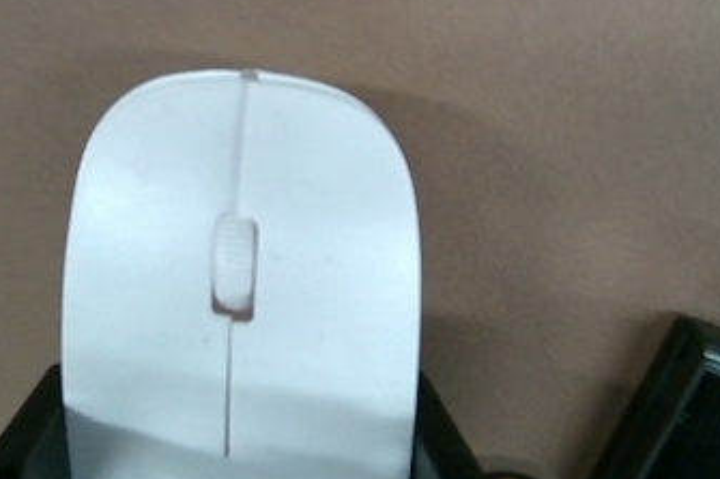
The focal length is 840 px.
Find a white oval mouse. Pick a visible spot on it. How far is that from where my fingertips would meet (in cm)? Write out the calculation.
Where the fingertips would meet: pixel (240, 446), depth ~ 16.4 cm
White oval mouse: pixel (239, 303), depth ~ 12.2 cm
Ahead = object depth - fingertip depth = 12.2 - 16.4 = -4.2 cm
Right of the fingertips ~ 0.3 cm
Down from the fingertips ~ -3.7 cm
Total distance = sqrt(ahead**2 + right**2 + down**2) = sqrt((-4.2)**2 + 0.3**2 + (-3.7)**2) = 5.6 cm
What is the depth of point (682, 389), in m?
0.154
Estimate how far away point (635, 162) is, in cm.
15.3
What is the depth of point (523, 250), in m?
0.159
